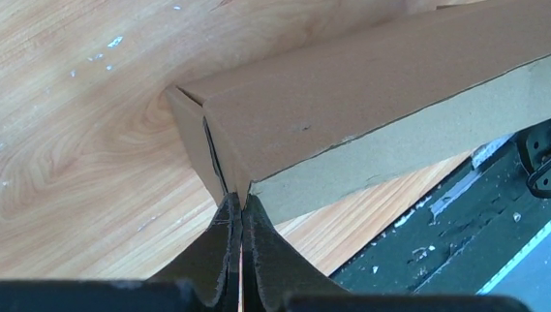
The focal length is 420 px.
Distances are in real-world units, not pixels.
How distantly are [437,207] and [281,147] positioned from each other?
24.8 cm

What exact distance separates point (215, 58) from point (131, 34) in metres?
0.048

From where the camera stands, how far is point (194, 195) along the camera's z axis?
24.9 centimetres

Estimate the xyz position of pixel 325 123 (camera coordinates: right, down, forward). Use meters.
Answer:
(0.017, -0.011, 0.144)

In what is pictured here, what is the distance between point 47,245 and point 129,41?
0.387ft

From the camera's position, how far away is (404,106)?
0.484ft

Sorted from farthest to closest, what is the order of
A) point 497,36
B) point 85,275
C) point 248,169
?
1. point 85,275
2. point 497,36
3. point 248,169

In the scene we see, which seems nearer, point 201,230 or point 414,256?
point 201,230

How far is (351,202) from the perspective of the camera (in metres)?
0.303

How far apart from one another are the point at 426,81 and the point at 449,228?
0.229 metres

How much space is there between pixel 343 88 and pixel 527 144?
0.276 meters

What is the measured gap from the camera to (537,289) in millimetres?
427

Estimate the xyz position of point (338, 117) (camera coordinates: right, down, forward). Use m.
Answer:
(0.021, -0.013, 0.146)

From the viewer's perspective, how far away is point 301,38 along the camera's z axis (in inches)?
10.24

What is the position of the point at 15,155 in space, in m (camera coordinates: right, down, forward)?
(-0.131, 0.000, 0.201)

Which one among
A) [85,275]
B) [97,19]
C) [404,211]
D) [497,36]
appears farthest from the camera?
[404,211]

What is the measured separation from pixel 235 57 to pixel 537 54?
147 mm

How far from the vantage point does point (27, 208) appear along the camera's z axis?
8.21 inches

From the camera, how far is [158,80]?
226 millimetres

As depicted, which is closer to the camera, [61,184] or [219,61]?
[61,184]

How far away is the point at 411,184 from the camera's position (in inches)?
12.84

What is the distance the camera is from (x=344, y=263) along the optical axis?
31.5 cm
